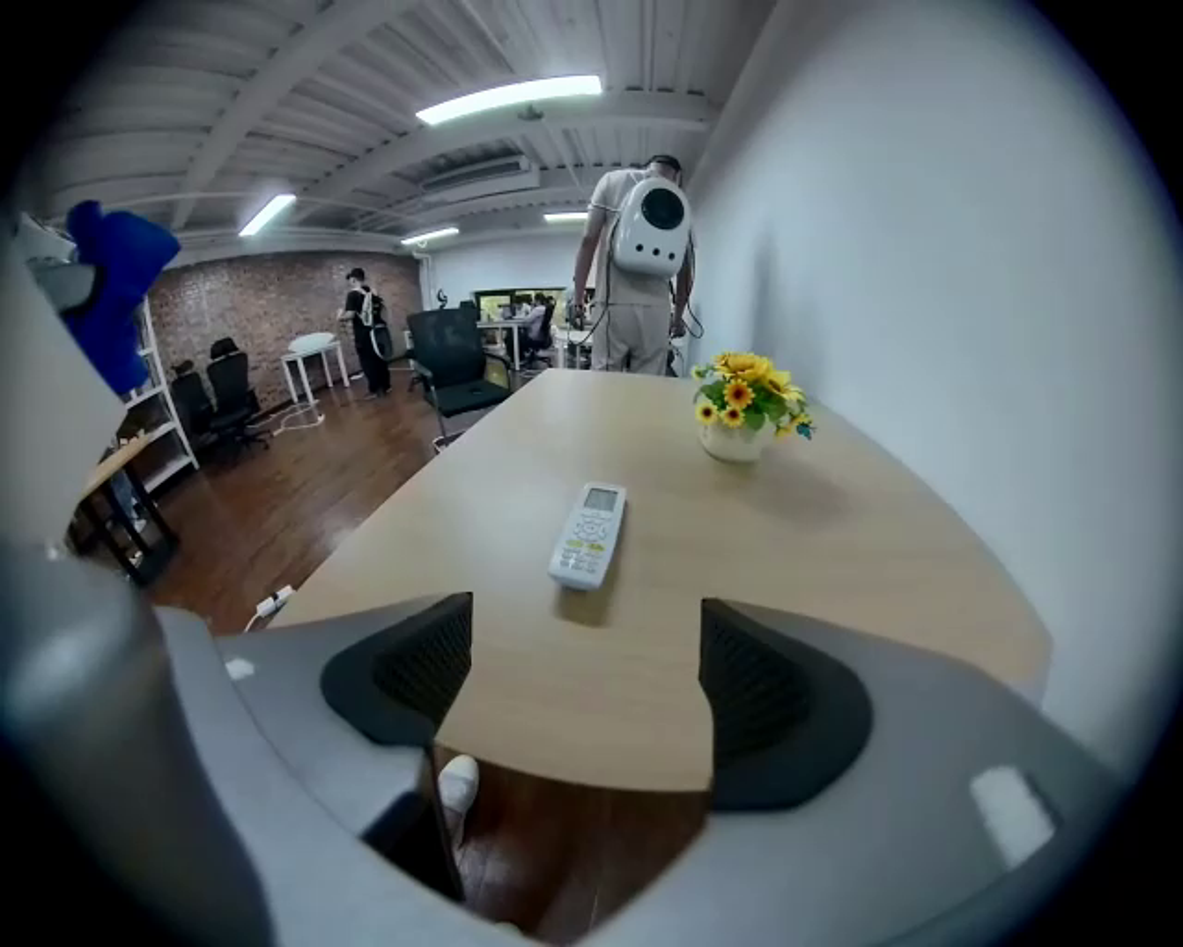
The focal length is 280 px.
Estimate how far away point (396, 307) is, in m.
4.21
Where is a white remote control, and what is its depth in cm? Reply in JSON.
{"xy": [586, 533], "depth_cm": 25.9}
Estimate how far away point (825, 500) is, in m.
0.33
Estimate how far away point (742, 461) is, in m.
0.42
